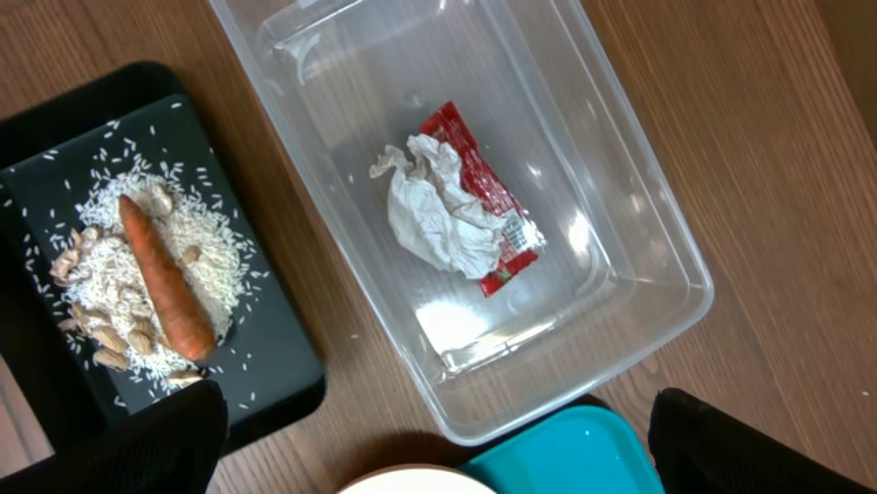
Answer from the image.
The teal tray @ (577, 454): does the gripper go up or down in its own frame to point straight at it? down
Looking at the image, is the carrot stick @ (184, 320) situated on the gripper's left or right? left
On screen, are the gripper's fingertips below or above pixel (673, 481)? Above
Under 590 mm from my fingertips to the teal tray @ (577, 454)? Yes
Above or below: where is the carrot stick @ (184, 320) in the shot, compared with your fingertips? Above
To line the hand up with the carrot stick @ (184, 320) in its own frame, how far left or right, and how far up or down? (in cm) left: 18.2 / down: 11.2
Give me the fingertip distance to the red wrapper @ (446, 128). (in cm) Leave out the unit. 23.8
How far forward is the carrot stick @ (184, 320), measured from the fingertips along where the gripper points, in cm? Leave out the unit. 18.9
